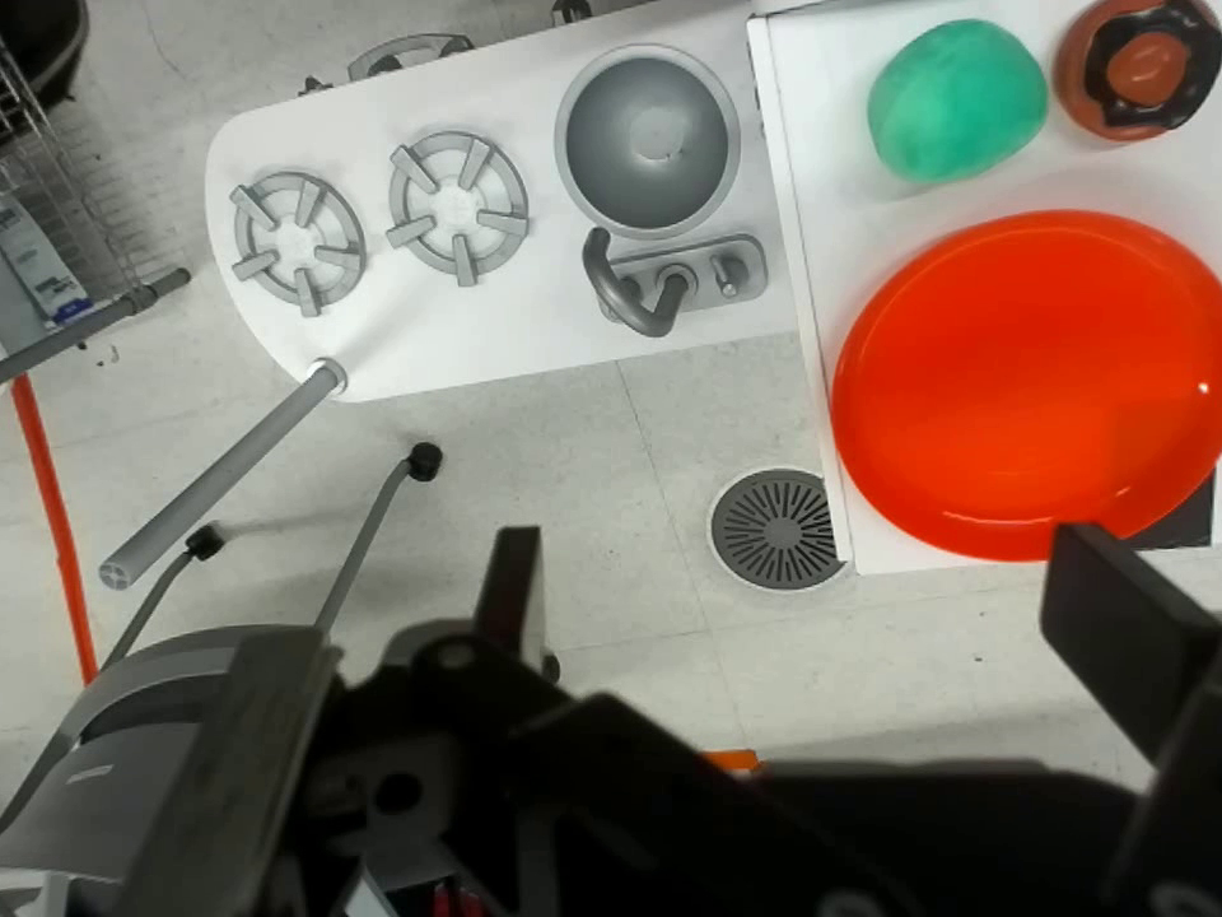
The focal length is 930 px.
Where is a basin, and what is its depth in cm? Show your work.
Location: (646, 116)
Opposite edges: (556, 142), (738, 142)
Size in the image = 738 − 556 = 182 px
Actual size ≈ 16.0 cm
Depth = focal length × actual size / size in the image = 930 × 16.0 / 182 = 81.8 cm
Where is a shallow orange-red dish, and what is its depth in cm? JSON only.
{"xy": [1035, 399], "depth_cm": 45.9}
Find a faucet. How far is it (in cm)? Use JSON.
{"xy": [616, 291], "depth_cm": 71.4}
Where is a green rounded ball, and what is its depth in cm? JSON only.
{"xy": [962, 93], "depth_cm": 35.7}
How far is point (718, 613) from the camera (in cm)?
163.2
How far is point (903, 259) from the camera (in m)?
0.446
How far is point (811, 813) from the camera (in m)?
0.087
